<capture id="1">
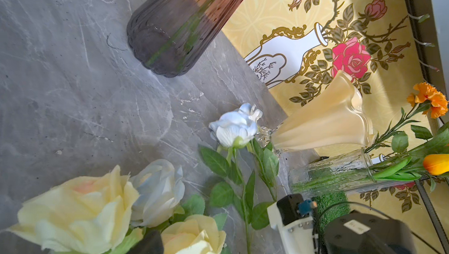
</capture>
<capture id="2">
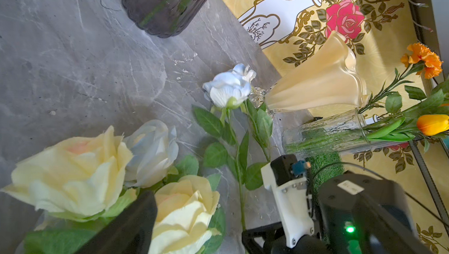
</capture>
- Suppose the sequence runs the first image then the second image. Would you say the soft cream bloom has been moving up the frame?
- Yes
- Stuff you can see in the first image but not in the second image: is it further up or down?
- Up
